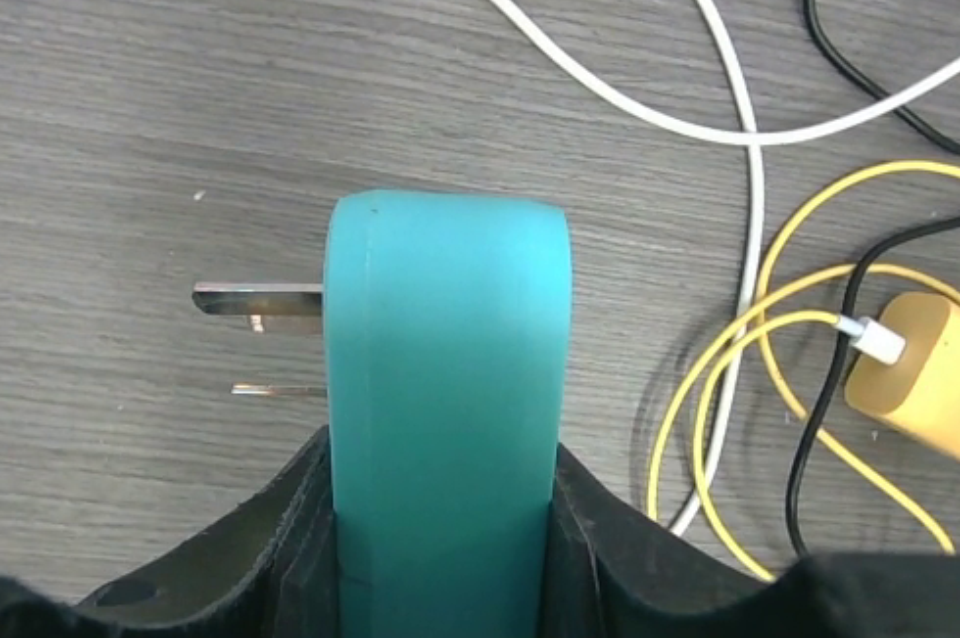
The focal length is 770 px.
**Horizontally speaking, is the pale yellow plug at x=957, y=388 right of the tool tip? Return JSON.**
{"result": true}

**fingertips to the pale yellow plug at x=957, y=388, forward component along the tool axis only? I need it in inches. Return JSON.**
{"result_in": 2.4}

